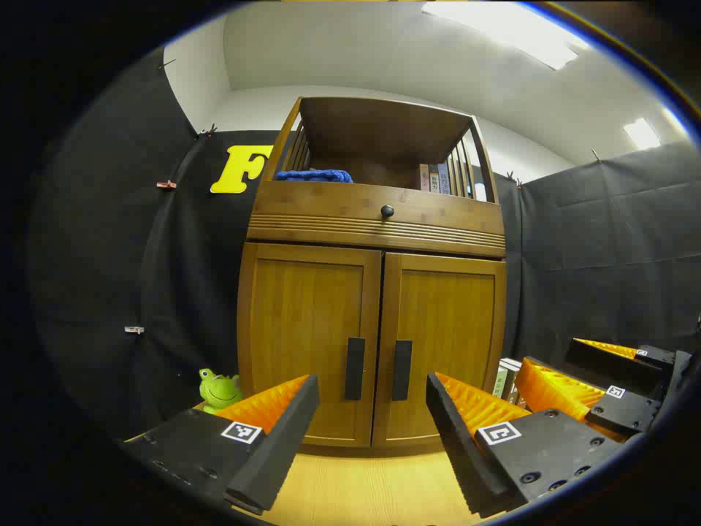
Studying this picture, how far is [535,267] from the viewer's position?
1.04 metres

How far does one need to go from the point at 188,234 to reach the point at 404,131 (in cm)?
102.1

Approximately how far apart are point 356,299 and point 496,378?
0.40 m

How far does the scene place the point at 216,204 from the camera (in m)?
0.91

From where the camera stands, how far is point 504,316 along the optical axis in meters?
0.43

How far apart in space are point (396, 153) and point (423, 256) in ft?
2.23

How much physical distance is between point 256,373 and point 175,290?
690mm

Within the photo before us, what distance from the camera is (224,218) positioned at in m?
0.90

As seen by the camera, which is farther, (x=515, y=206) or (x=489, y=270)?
(x=515, y=206)

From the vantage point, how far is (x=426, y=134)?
741 mm

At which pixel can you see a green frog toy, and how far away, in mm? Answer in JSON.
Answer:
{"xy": [219, 389], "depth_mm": 470}

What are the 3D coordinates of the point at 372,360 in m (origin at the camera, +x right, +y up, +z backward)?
(0.040, -0.215, -0.418)

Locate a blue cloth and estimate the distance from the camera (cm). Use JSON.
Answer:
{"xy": [313, 176], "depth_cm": 55.2}

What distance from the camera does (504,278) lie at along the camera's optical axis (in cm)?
44.2

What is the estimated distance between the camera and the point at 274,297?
0.44 meters

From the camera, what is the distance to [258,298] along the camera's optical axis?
43.7cm

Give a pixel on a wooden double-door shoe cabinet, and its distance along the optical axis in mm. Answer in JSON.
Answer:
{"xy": [374, 220], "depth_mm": 466}

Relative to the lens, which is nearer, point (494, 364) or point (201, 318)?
point (494, 364)

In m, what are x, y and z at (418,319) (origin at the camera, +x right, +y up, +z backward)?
(0.132, -0.128, -0.436)

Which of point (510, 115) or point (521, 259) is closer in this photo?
point (521, 259)
